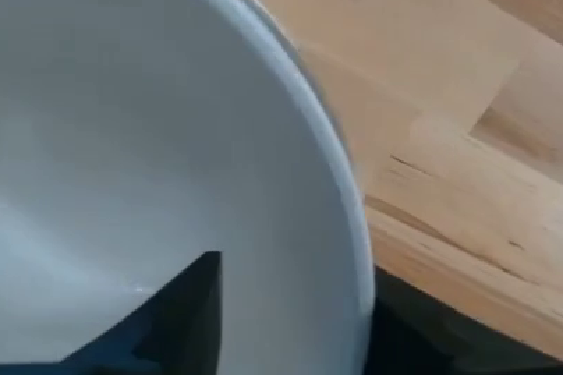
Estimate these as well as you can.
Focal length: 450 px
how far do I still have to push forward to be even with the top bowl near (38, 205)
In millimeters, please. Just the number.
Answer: 43
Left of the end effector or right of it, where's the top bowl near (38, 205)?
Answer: left
